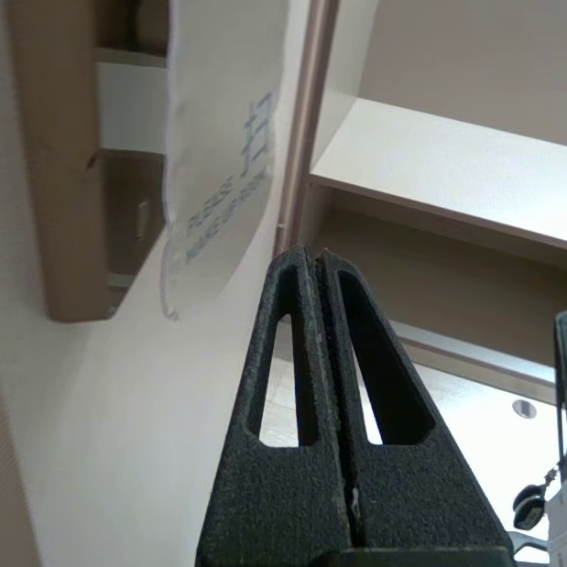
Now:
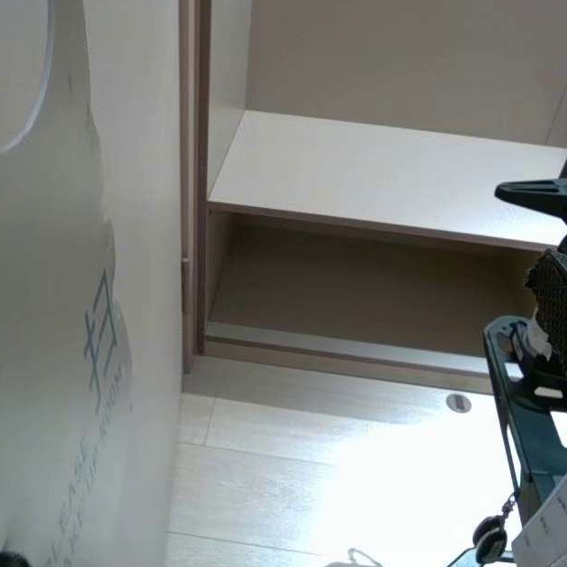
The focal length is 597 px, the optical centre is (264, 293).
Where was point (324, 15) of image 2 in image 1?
[449, 11]
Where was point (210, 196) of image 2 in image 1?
[312, 169]
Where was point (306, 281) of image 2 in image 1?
[390, 268]
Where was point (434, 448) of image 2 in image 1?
[491, 445]
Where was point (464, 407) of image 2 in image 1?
[530, 413]
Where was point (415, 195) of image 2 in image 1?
[512, 196]
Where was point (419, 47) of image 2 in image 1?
[540, 52]
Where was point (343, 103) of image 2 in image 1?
[454, 101]
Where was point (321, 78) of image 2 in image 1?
[436, 73]
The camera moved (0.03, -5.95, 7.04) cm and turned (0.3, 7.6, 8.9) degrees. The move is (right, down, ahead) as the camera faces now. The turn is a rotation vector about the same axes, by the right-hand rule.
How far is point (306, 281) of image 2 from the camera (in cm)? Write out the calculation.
In image 1: (390, 268)
Lens distortion: small
With the camera's turn undone = (390, 268) rotated by (-0.3, -7.6, -8.9) degrees = (304, 259)
Disparity in y = 259 - 281 = -22 px
Pixels from centre = 259 - 293 = -34 px
Depth = (focal length * move down - pixels from centre * move ahead) / disparity = (597 * (-5.95) - (-34) * 7.04) / (-22) = (-3552.15 - (-239.36)) / (-22) = -3312.79 / (-22) = 150.6 cm
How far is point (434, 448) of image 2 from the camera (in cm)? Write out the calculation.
In image 1: (491, 445)
Lens distortion: small
With the camera's turn undone = (491, 445) rotated by (-0.3, -7.6, -8.9) degrees = (425, 412)
Disparity in y = 412 - 448 = -36 px
Pixels from centre = 412 - 293 = 119 px
Depth = (focal length * move down - pixels from centre * move ahead) / disparity = (597 * (-5.95) - 119 * 7.04) / (-36) = (-3552.15 - 837.76) / (-36) = -4389.91 / (-36) = 121.9 cm
